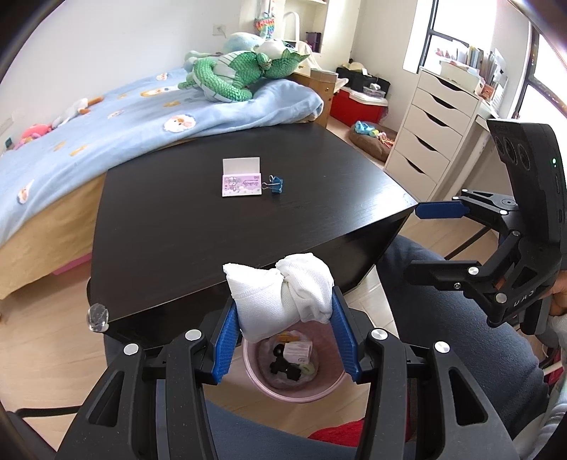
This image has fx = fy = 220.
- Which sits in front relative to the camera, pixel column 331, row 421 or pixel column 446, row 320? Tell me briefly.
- Pixel column 446, row 320 is nearer.
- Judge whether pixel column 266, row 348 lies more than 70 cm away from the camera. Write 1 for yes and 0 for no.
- 0
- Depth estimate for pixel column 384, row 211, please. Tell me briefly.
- I'd say 35.4 cm.
